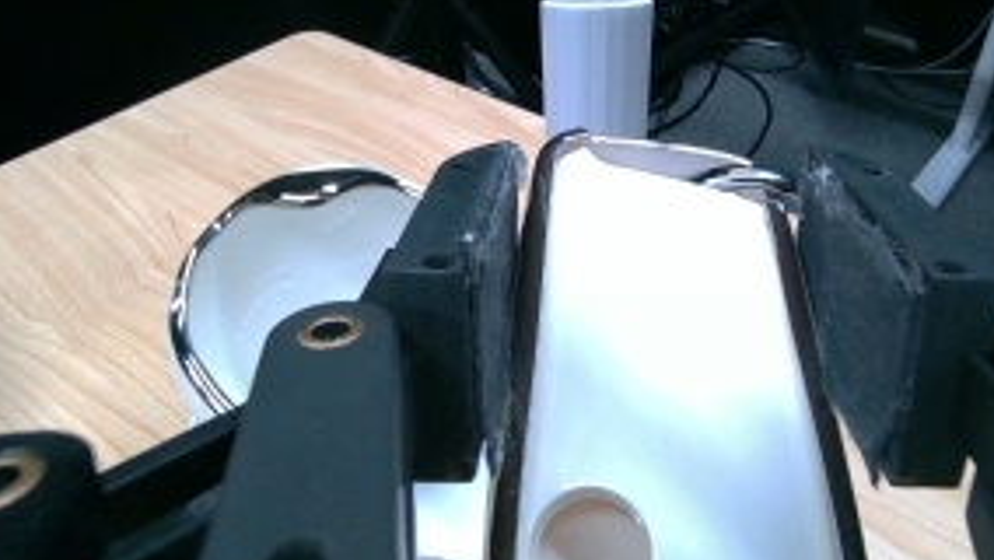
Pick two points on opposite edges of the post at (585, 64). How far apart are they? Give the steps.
Physical size ~ 1.9 cm
Opposite edges: (544, 64), (649, 64)
Size in the image = 649 - 544 = 105 px
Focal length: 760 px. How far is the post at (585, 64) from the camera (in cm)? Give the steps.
Distance from the camera = focal length * physical size / size in the image = 760 * 1.9 / 105 = 13.8 cm
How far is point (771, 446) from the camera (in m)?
0.075
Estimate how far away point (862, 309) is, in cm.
8.3
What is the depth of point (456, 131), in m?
0.575
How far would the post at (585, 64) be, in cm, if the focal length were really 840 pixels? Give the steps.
Distance from the camera = focal length * physical size / size in the image = 840 * 1.9 / 105 = 15.2 cm
